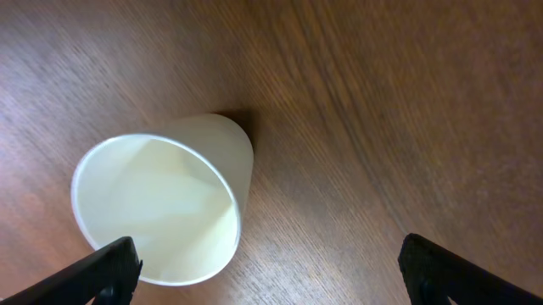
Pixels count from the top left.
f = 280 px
[INFO] depth of pixel (309, 158): 18.9 cm
[INFO] nearer the camera, pixel (14, 63) or the cream cup located at (161, 207): The cream cup located at (161, 207)
[INFO] distance from camera to pixel (353, 204): 19.6 cm
